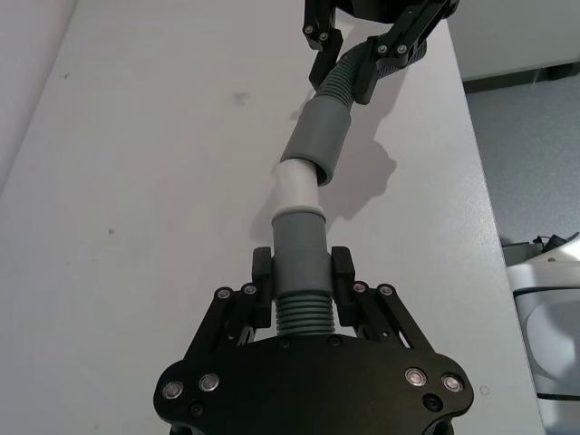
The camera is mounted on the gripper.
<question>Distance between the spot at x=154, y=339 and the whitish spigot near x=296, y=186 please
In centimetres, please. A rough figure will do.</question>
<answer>~16 cm</answer>
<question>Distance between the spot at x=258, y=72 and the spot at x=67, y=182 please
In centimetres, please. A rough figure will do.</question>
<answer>~23 cm</answer>
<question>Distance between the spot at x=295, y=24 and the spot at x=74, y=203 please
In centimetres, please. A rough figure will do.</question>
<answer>~33 cm</answer>
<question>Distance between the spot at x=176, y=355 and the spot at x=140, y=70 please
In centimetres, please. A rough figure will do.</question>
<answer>~36 cm</answer>
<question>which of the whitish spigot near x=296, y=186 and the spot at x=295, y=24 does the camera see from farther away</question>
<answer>the spot at x=295, y=24</answer>
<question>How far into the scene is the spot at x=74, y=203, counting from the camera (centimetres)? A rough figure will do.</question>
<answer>~33 cm</answer>
